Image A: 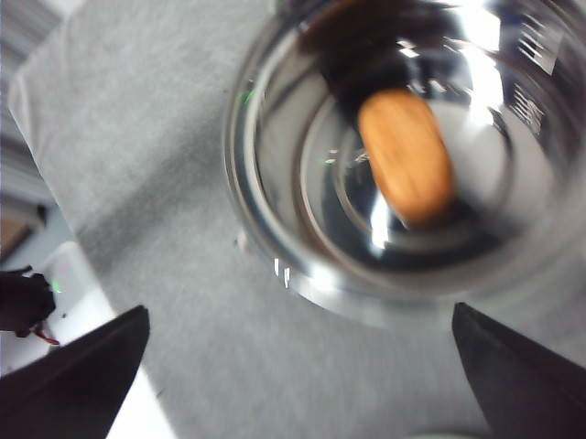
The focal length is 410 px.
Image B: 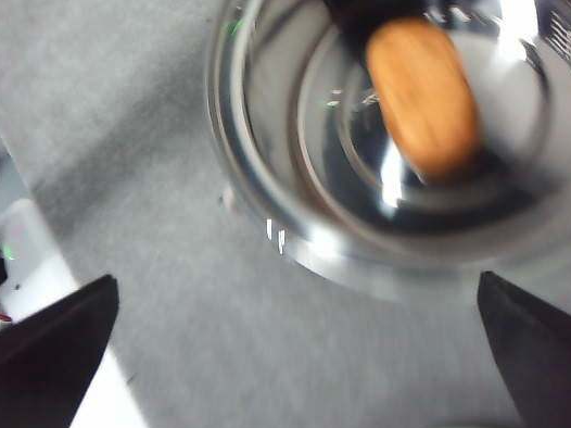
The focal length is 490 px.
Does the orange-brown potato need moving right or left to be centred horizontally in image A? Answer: Left
